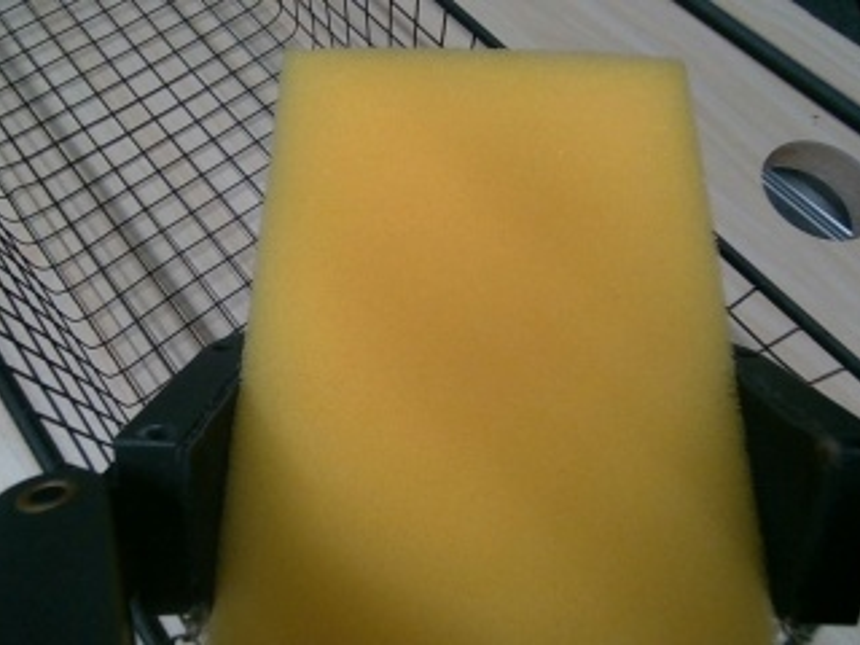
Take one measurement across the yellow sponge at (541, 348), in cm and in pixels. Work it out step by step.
Real size ≈ 6.5 cm
Edge pixels: (245, 348), (729, 348)
Apparent size = 729 - 245 = 484 px
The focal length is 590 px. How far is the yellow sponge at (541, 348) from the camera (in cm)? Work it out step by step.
Distance from the camera = focal length * real size / apparent size = 590 * 6.5 / 484 = 7.9 cm
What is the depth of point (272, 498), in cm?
7.1
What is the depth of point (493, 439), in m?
0.073
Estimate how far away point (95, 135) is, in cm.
24.4
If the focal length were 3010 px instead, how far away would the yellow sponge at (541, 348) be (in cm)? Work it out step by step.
Distance from the camera = focal length * real size / apparent size = 3010 * 6.5 / 484 = 40.4 cm
